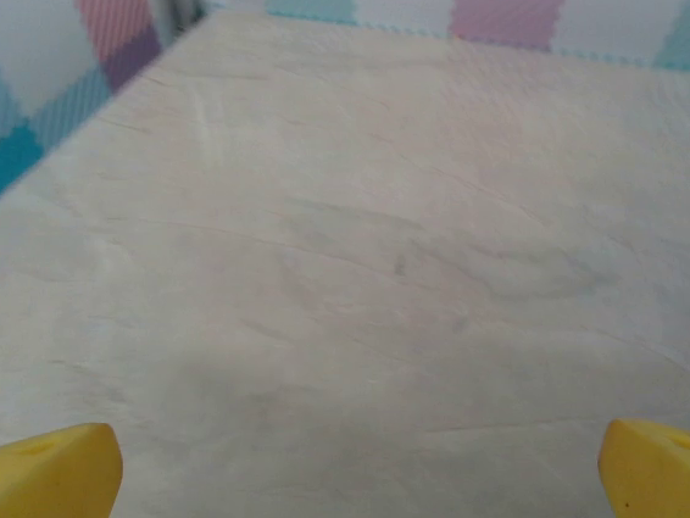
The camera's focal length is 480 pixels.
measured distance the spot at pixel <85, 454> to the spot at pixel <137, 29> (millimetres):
450
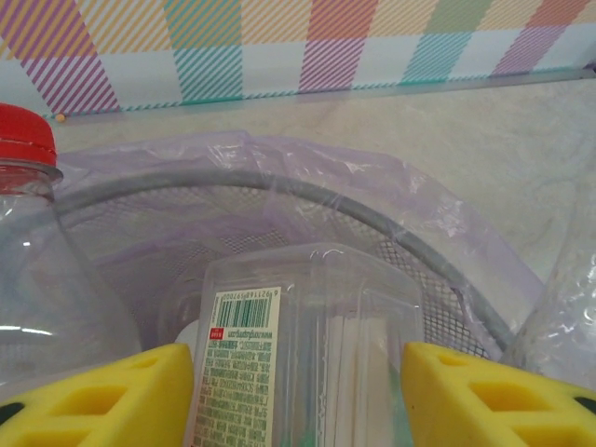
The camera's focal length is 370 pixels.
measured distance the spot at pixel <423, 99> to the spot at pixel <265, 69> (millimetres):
254
